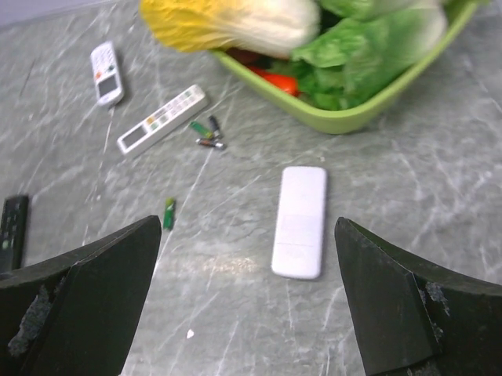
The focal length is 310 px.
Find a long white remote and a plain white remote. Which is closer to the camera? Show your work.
Long white remote: pixel (162, 119), depth ≈ 46.3 cm
Plain white remote: pixel (300, 221), depth ≈ 35.7 cm
Depths: 35.7 < 46.3
Closer to the camera: plain white remote
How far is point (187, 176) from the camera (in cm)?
43.6
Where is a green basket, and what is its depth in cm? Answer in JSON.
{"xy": [369, 110], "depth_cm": 32.8}
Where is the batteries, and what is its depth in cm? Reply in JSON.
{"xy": [207, 133], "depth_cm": 44.6}
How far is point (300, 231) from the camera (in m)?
0.353
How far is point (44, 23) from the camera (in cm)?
68.2
